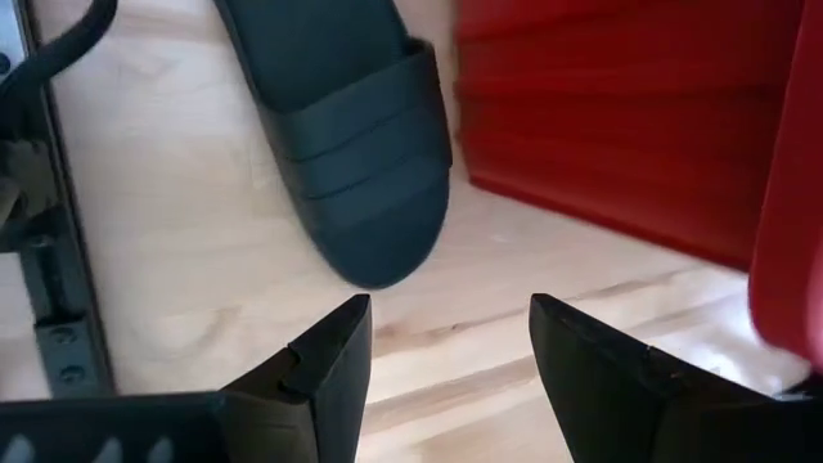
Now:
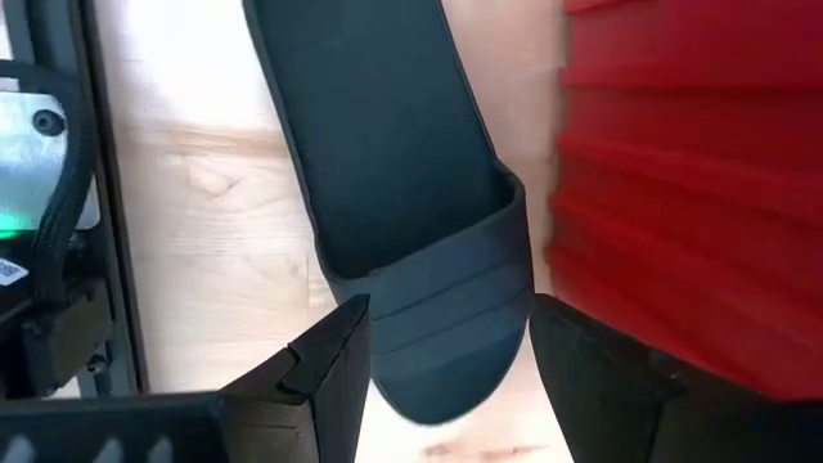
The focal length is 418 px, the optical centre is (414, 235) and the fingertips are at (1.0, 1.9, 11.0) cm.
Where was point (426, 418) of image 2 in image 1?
[369, 278]
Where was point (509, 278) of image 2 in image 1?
[427, 124]
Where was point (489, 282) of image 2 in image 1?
[407, 126]
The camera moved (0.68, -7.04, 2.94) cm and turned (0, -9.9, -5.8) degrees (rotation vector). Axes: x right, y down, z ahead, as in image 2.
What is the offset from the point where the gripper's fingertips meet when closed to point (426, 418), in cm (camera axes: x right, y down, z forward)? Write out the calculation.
Same point in image 1: (369, 278)
Lens distortion: small
With the camera's turn undone = (369, 278) rotated by (0, 9.9, 5.8) degrees = (437, 277)
Shift in y = 277 - 418 = -141 px
Pixels from centre = 277 - 235 = 42 px
Depth = (focal length * move down - pixels from centre * move ahead) / shift = (418 * (-7.04) - 42 * 2.94) / (-141) = (-2942.72 - 123.48) / (-141) = -3066.2 / (-141) = 21.7 cm
Right of the camera = (x - centre x) * depth / focal length = (426 - 414) * 21.7 / 418 = 0.6 cm
Down from the camera = (y - centre y) * depth / focal length = (418 - 235) * 21.7 / 418 = 9.5 cm
From the fingertips = (right, down, depth) - fingertips = (0.6, 9.5, 21.7) - (1.0, 1.9, 11.0) = (-0.4, 7.6, 10.7) cm
If I closed now, would that point be between the fingertips? no
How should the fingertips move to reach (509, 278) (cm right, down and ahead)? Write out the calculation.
Same point in image 1: (427, 124)
Lens distortion: small
With the camera's turn undone = (427, 124) rotated by (0, 9.9, 5.8) degrees = (512, 127)
Shift in y = 127 - 278 = -151 px
Pixels from centre = 127 - 235 = -108 px
Depth = (focal length * move down - pixels from centre * move ahead) / shift = (418 * (-7.04) - (-108) * 2.94) / (-151) = (-2942.72 - (-317.52)) / (-151) = -2625.2 / (-151) = 17.4 cm
Right of the camera = (x - centre x) * depth / focal length = (509 - 414) * 17.4 / 418 = 4.0 cm
Down from the camera = (y - centre y) * depth / focal length = (278 - 235) * 17.4 / 418 = 1.8 cm
From the fingertips = (right, down, depth) - fingertips = (4.0, 1.8, 17.4) - (1.0, 1.9, 11.0) = (3.0, -0.1, 6.4) cm
If I closed now, would that point be between the fingertips? no
